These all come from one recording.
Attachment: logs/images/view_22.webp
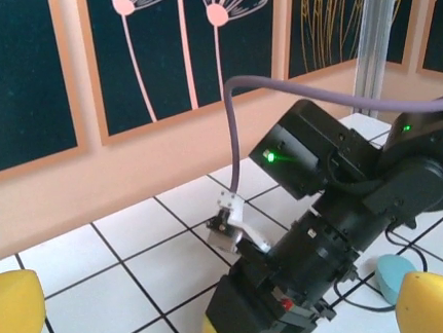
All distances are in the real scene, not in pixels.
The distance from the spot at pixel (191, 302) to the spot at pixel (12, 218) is 0.251 metres.
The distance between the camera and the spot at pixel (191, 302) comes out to 0.444 metres.
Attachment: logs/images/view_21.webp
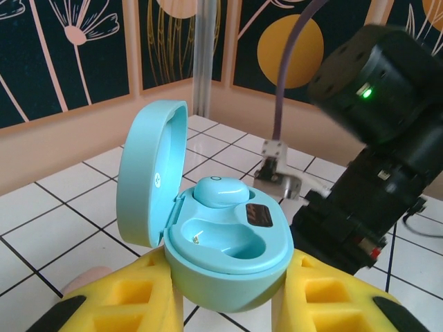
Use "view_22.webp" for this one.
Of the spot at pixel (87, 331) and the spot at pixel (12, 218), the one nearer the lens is the spot at pixel (87, 331).
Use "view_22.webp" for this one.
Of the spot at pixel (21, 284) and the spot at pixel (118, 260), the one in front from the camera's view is the spot at pixel (21, 284).
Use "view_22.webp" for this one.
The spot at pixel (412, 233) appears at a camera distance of 0.532 metres.
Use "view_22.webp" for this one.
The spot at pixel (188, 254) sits 0.508 metres from the camera.
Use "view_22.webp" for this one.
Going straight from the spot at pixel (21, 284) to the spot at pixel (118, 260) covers 0.437 metres.
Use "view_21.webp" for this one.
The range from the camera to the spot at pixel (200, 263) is 0.071 metres.
